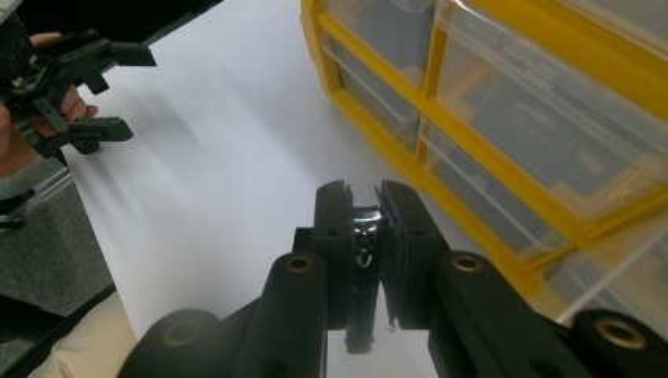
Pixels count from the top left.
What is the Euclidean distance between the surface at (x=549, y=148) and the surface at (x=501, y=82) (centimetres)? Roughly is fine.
4 centimetres
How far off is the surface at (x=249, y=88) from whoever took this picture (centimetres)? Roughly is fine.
41 centimetres
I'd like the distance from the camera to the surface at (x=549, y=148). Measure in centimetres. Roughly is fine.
17 centimetres
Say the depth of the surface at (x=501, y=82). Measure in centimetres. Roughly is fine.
17 centimetres
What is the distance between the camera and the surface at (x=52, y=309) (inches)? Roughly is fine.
45 inches
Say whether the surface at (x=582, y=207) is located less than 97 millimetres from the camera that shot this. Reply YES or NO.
NO
